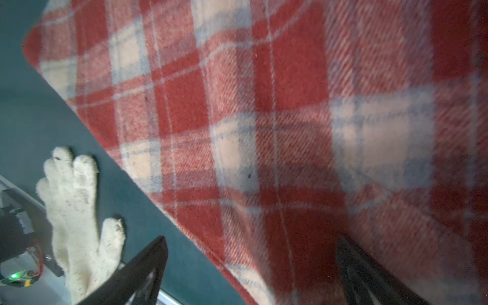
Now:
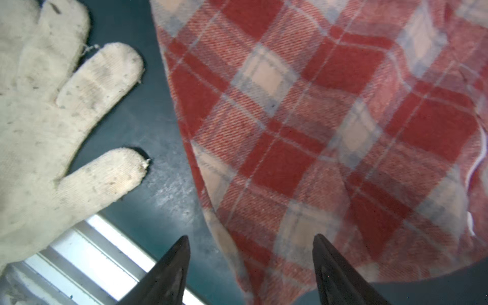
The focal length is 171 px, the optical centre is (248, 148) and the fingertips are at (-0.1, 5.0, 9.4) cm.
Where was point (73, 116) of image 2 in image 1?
[82, 212]
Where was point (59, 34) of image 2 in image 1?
[64, 170]
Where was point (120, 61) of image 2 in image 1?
[82, 167]
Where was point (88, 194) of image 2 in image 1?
[106, 255]
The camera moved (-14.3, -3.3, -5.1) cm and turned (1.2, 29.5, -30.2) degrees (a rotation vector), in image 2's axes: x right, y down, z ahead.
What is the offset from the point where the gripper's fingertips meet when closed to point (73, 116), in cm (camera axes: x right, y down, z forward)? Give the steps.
Same point in image 1: (82, 212)
Lens distortion: small
Corrected for the turn = (82, 212) rotated by (-1.2, -29.5, 30.2) degrees = (-391, 28)
Disparity in x = -391 - 73 = -464 px
Pixels from centre = -391 - 248 = -639 px
Depth = (focal length * move right - pixels from centre * move ahead) / disparity = (171 * (-14.3) - (-639) * (-5.1)) / (-464) = (-2445.3 - 3258.9) / (-464) = -5704.2 / (-464) = 12.3 cm
Right of the camera ≈ -12.7 cm
Down from the camera ≈ -2.2 cm
From the fingertips = (right, down, depth) - fingertips = (-12.7, -2.2, 12.3) - (-0.1, 5.0, 9.4) = (-12.6, -7.2, 2.9) cm
If I closed now, would that point be between the fingertips? no
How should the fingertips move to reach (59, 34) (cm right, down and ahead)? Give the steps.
Same point in image 1: (64, 170)
Lens distortion: small
Corrected for the turn = (64, 170) rotated by (-1.2, -29.5, 30.2) degrees = (-395, -104)
Disparity in x = -395 - 59 = -454 px
Pixels from centre = -395 - 248 = -643 px
Depth = (focal length * move right - pixels from centre * move ahead) / disparity = (171 * (-14.3) - (-643) * (-5.1)) / (-454) = (-2445.3 - 3279.3) / (-454) = -5724.6 / (-454) = 12.6 cm
Right of the camera ≈ -14.0 cm
Down from the camera ≈ -7.8 cm
From the fingertips = (right, down, depth) - fingertips = (-14.0, -7.8, 12.6) - (-0.1, 5.0, 9.4) = (-13.9, -12.8, 3.2) cm
If I closed now, would that point be between the fingertips? no
